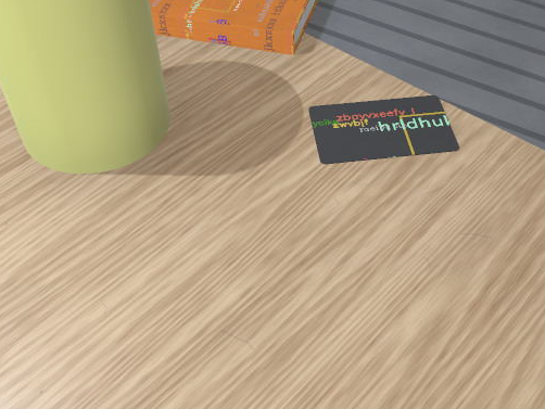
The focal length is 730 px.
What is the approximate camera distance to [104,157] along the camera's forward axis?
16.88 inches

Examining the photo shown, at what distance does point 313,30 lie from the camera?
53.2 centimetres

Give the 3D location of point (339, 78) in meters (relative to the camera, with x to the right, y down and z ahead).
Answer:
(0.045, -0.085, 0.490)

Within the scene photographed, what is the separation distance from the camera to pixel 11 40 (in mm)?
373

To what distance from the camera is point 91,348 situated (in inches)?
13.85

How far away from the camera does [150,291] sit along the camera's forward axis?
0.374 metres

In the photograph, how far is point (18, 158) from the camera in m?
0.446

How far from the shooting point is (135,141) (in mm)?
432

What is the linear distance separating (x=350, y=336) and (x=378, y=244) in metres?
0.061

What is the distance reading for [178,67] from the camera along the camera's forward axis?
19.84 inches

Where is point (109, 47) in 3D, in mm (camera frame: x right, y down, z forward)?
(-84, -81, 384)

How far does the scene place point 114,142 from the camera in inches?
16.69

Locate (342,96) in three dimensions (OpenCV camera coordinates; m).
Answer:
(0.046, -0.071, 0.477)
